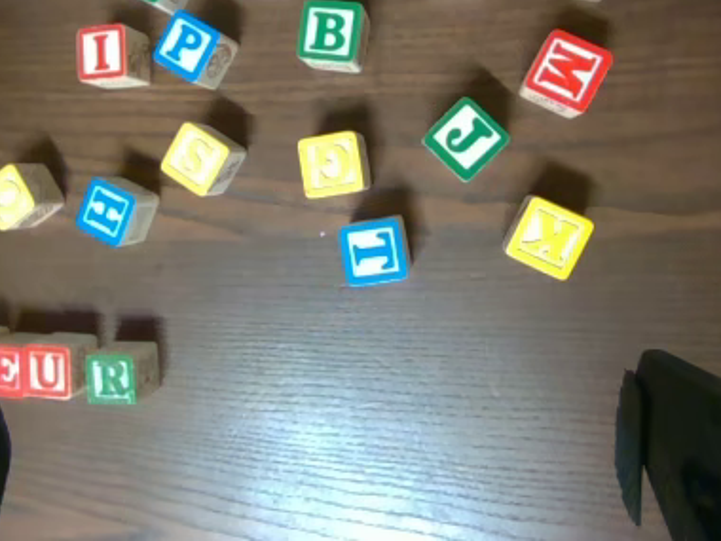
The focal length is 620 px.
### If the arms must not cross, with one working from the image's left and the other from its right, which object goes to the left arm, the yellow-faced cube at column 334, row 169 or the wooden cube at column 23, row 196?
the wooden cube

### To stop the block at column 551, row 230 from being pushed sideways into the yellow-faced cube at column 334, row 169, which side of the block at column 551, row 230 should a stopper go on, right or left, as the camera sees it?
left

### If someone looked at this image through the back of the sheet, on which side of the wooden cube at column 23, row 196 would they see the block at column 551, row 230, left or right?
left

